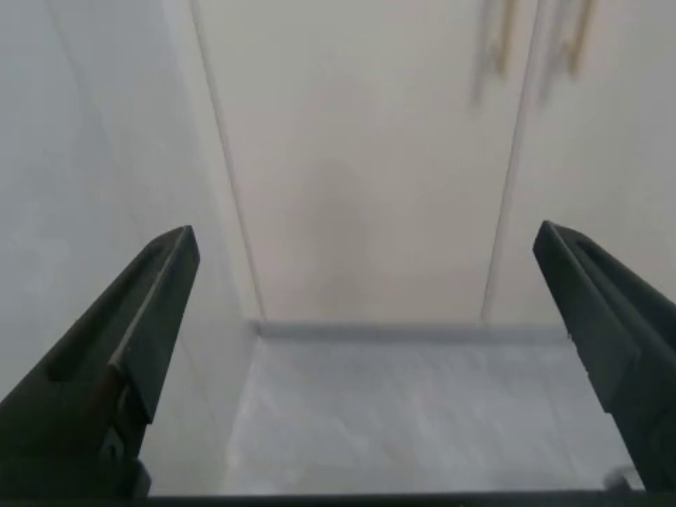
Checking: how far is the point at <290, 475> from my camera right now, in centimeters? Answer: approx. 78.0 cm
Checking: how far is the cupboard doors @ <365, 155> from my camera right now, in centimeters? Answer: approx. 64.2 cm
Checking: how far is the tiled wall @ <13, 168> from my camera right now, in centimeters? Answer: approx. 37.6 cm
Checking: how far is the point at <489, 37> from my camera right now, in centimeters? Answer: approx. 54.0 cm
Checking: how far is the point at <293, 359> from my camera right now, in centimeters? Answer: approx. 95.9 cm
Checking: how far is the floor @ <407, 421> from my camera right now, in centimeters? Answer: approx. 84.6 cm
